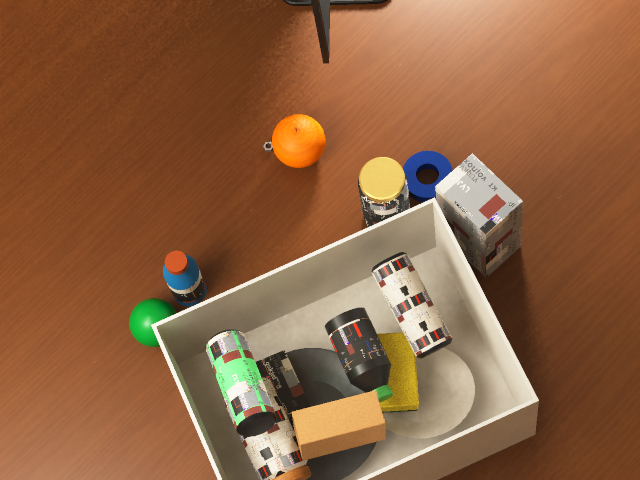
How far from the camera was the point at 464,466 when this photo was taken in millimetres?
2321

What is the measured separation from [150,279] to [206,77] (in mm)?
317

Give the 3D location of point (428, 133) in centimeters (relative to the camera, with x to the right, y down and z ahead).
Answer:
(15.4, -15.1, 249.8)

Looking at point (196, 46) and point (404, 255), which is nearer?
point (404, 255)

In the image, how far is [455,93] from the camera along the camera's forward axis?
2.52 meters

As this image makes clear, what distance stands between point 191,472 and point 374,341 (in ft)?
1.03

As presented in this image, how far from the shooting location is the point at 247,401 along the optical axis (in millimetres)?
2185

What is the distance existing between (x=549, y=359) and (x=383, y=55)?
20.13 inches

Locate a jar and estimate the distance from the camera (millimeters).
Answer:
[382,190], 2328 millimeters

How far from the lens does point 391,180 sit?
2.33 meters

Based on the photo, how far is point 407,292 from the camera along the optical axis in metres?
2.28

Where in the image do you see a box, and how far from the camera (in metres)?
(339,425), 2.200 metres

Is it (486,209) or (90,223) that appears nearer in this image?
(486,209)

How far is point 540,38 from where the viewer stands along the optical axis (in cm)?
253.5

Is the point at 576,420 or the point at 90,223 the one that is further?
the point at 90,223

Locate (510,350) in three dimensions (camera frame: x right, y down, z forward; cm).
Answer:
(23.8, 13.8, 219.9)

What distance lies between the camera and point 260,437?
224.3 centimetres

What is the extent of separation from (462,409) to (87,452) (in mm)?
508

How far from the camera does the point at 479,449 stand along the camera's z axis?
7.451ft
